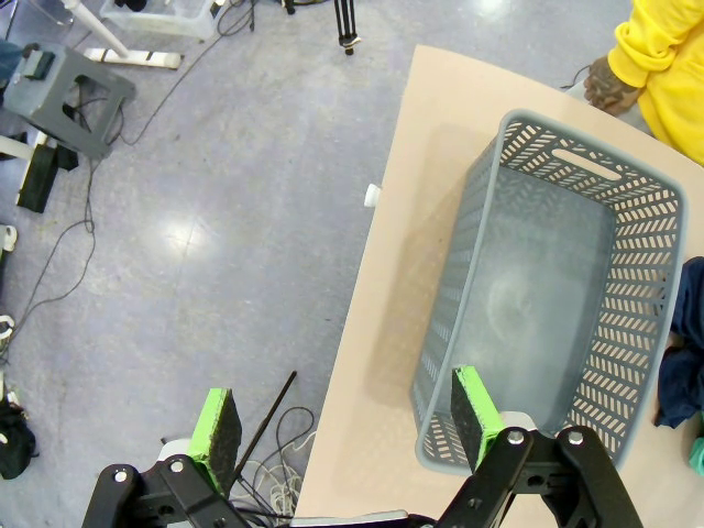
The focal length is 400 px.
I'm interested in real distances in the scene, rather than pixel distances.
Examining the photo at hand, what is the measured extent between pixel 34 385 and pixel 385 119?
1.843m

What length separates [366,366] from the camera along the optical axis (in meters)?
0.417

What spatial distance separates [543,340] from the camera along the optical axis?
0.412 meters

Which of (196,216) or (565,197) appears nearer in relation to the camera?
(565,197)

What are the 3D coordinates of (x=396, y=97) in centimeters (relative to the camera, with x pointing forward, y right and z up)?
(129.8, 16.3, 59.6)

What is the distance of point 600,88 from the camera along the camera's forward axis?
0.572 meters

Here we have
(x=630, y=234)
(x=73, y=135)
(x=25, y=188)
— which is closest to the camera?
(x=630, y=234)

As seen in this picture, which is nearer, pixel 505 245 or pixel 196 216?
pixel 505 245

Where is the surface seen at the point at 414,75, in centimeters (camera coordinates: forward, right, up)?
(41.7, 7.4, 22.1)

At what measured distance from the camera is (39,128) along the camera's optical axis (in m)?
1.084

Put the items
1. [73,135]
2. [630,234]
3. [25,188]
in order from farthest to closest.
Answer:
[25,188]
[73,135]
[630,234]

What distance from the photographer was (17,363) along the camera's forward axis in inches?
51.99

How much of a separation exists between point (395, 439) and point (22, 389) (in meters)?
1.837

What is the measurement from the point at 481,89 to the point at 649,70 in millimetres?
348

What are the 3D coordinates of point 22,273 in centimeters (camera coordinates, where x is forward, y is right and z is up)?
(131.9, -142.9, -2.3)

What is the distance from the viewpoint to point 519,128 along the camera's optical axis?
1.019 ft

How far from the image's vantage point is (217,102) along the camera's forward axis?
1.310 meters

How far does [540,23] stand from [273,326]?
62.72 inches

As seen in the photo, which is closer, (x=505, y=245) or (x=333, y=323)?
(x=505, y=245)

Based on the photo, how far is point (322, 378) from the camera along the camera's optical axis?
1299 millimetres

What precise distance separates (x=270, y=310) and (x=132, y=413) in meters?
0.706

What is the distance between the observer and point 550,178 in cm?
39.9

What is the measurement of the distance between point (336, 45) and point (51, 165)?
4.066ft
